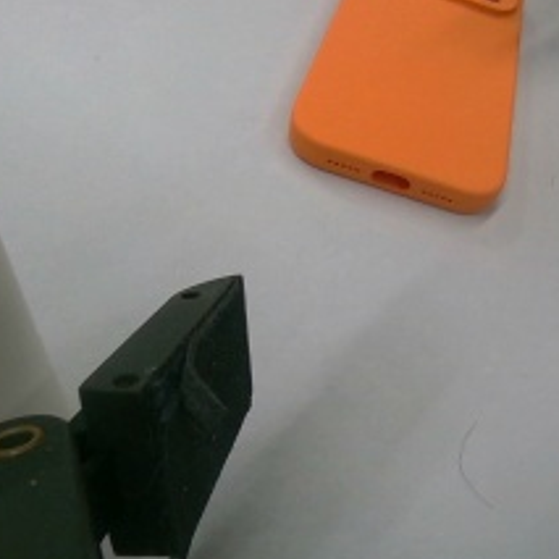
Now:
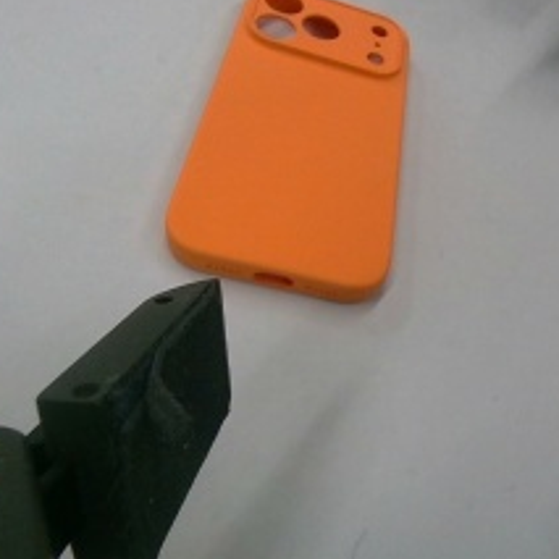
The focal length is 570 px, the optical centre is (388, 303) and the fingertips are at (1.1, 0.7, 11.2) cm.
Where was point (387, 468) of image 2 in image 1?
[497, 369]
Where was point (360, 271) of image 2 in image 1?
[477, 179]
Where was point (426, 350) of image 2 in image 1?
[538, 265]
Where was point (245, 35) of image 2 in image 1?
out of view
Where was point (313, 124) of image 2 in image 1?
[433, 48]
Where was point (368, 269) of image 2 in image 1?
[485, 178]
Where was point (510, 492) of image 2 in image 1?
out of view
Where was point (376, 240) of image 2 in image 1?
[493, 153]
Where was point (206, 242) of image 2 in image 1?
[329, 136]
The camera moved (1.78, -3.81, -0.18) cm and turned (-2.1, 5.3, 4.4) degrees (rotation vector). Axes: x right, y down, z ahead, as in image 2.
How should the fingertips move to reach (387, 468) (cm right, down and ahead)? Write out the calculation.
Match in image 1: (497, 369)
Lens distortion: small
Without the rotation = (497, 369) rotated by (2.1, -5.3, -4.4) degrees = (447, 341)
Shift in y = 341 − 468 = -127 px
Pixels from centre = 341 − 303 = 38 px
Depth = (focal length × move down − pixels from centre × move ahead) ÷ shift = (570 × (-3.81) − 38 × (-0.18)) ÷ (-127) = (-2171.7 − (-6.84)) ÷ (-127) = -2164.86 ÷ (-127) = 17.0 cm
Right of the camera = (x − centre x) × depth ÷ focal length = (387 − 388) × 17.0 ÷ 570 = 0.0 cm
Down from the camera = (y − centre y) × depth ÷ focal length = (468 − 303) × 17.0 ÷ 570 = 4.9 cm
Offset = (right, down, depth) − fingertips = (0.0, 4.9, 17.0) − (1.1, 0.7, 11.2) = (-1.1, 4.2, 5.8) cm
Would the fingertips close on that exact spot? no
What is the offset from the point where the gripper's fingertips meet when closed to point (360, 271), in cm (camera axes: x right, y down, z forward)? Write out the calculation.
Match in image 1: (477, 179)
Lens distortion: small
Without the rotation = (477, 179) rotated by (2.1, -5.3, -4.4) degrees = (414, 154)
Shift in y = 154 − 271 = -117 px
Pixels from centre = 154 − 303 = -149 px
Depth = (focal length × move down − pixels from centre × move ahead) ÷ shift = (570 × (-3.81) − (-149) × (-0.18)) ÷ (-117) = (-2171.7 − 26.82) ÷ (-117) = -2198.52 ÷ (-117) = 18.8 cm
Right of the camera = (x − centre x) × depth ÷ focal length = (360 − 388) × 18.8 ÷ 570 = -0.9 cm
Down from the camera = (y − centre y) × depth ÷ focal length = (271 − 303) × 18.8 ÷ 570 = -1.1 cm
Offset = (right, down, depth) − fingertips = (-0.9, -1.1, 18.8) − (1.1, 0.7, 11.2) = (-2.0, -1.8, 7.6) cm
Would the fingertips close on that exact spot? no
